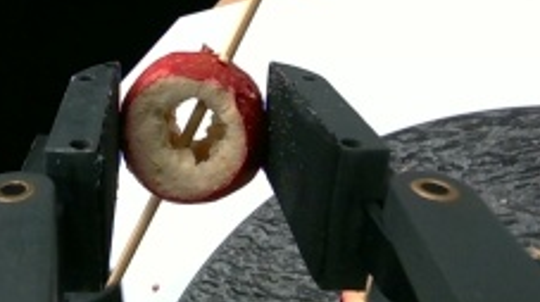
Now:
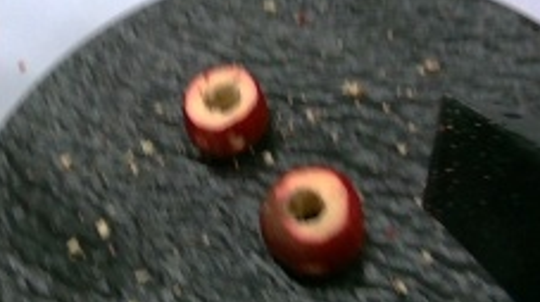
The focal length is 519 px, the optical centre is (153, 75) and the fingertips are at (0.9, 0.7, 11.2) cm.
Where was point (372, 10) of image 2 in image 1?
[528, 158]
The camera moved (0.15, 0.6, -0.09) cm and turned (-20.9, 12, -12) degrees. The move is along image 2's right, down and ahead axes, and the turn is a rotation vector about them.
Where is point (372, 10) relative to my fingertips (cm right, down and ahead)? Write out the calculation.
In image 1: (528, 158)
Lens distortion: small
Without the rotation = (528, 158) rotated by (20.9, -12, 12) degrees = (376, 26)
Disparity in y = 26 - 10 = 16 px
Pixels from centre = 26 - 75 = -49 px
Depth = (focal length * move down - pixels from centre * move ahead) / disparity = (519 * 0.6 - (-49) * (-0.09)) / 16 = (311.4 - 4.41) / 16 = 306.99 / 16 = 19.2 cm
Right of the camera = (x - centre x) * depth / focal length = (372 - 153) * 19.2 / 519 = 8.1 cm
Down from the camera = (y - centre y) * depth / focal length = (10 - 75) * 19.2 / 519 = -2.4 cm
From the fingertips = (right, down, depth) - fingertips = (8.1, -2.4, 19.2) - (0.9, 0.7, 11.2) = (7.2, -3.1, 8.0) cm
Between the fingers? no
